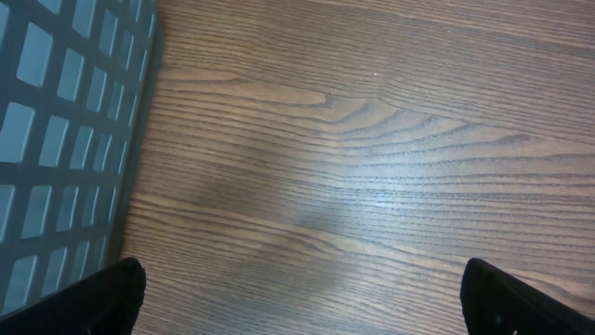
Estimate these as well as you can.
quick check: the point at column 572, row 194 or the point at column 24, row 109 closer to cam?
point at column 24, row 109
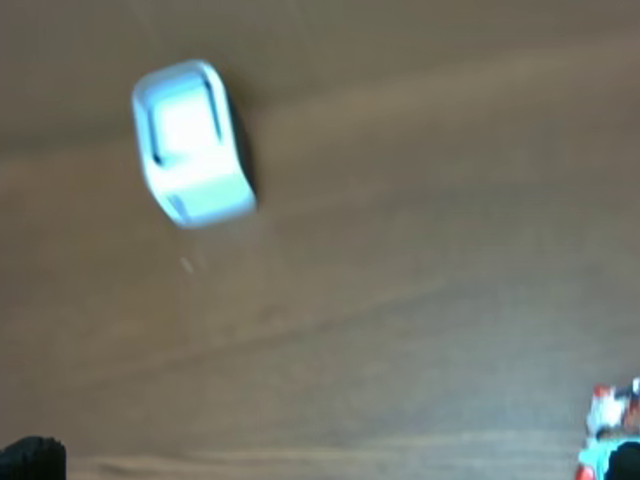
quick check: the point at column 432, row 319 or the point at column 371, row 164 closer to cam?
point at column 432, row 319
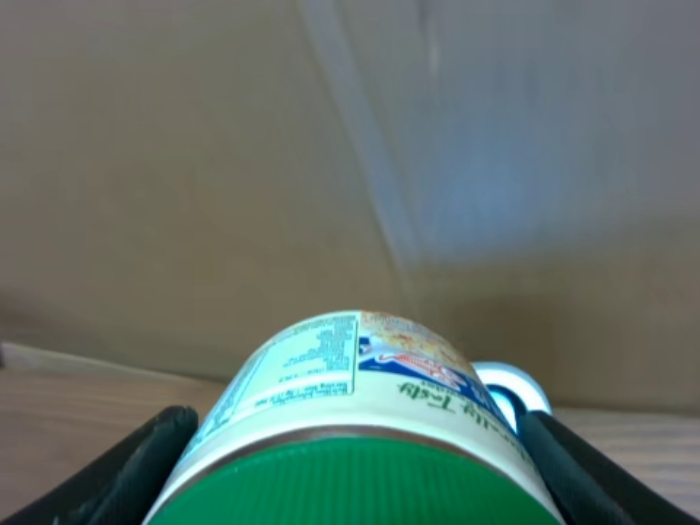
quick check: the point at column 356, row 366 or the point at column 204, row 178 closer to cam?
point at column 356, row 366
